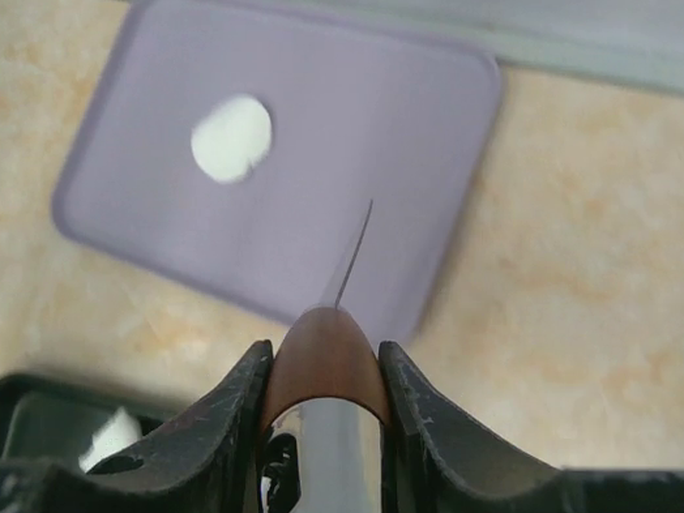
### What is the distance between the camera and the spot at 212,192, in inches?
I'd say 16.5 inches.

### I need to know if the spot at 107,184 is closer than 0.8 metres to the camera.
yes

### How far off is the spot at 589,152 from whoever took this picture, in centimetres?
Approximately 35.4 centimetres.

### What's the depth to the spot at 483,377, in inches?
About 13.5 inches from the camera.

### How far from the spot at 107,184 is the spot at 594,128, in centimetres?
I'd say 35.6 centimetres.

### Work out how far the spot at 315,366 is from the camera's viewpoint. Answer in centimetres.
Close to 11.9 centimetres.

